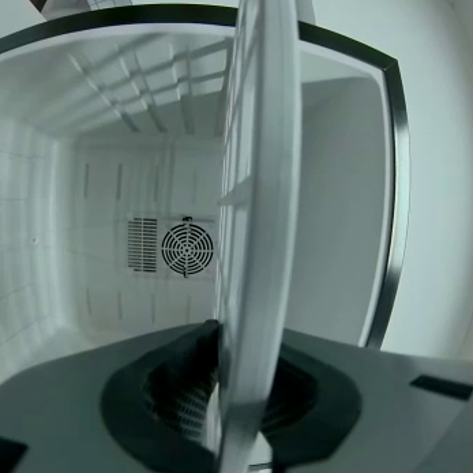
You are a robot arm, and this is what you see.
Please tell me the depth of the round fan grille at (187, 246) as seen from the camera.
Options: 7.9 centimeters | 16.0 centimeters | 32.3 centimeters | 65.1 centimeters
32.3 centimeters
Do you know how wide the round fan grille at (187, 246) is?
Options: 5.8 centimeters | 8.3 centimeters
8.3 centimeters
